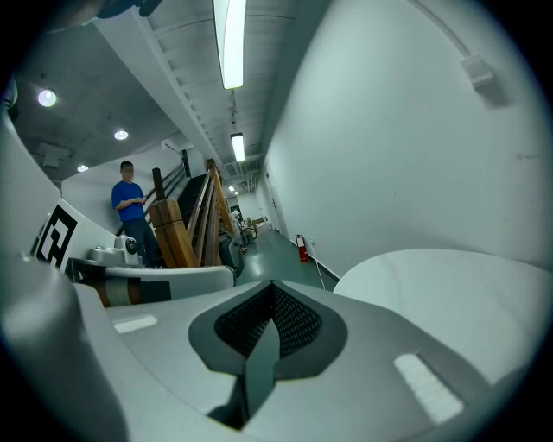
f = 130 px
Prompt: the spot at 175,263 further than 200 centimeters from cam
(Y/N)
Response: N.

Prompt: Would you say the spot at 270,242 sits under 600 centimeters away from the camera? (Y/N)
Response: Y.

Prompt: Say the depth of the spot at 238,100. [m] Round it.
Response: 1.39 meters.

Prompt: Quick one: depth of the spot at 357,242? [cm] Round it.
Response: 86 centimeters.

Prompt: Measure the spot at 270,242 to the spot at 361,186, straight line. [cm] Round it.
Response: 295 centimeters.

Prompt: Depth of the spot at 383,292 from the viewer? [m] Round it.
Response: 0.28 meters.

